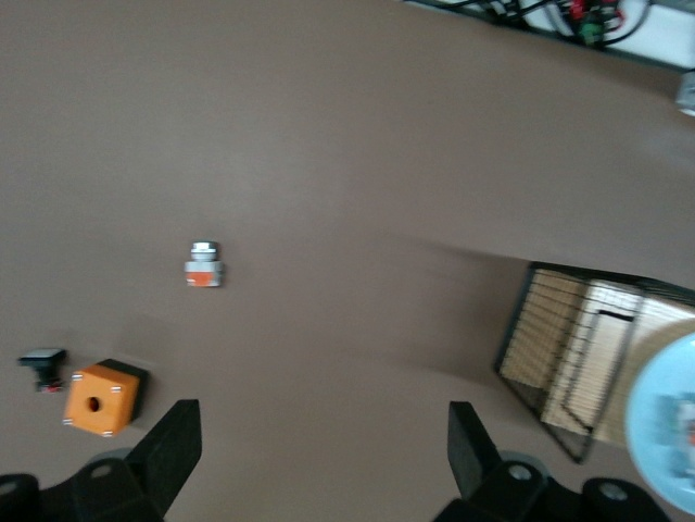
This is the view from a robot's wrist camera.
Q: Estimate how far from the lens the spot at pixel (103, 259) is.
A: 24.2 inches
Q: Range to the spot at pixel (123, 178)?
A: 23.8 inches
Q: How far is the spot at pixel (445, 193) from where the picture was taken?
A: 22.2 inches
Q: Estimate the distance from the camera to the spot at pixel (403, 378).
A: 23.1 inches
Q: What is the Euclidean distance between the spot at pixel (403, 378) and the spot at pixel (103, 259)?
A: 18.5 inches
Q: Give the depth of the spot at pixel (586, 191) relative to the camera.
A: 21.6 inches
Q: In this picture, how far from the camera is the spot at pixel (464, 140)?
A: 22.0 inches
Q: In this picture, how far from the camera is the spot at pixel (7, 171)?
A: 24.4 inches
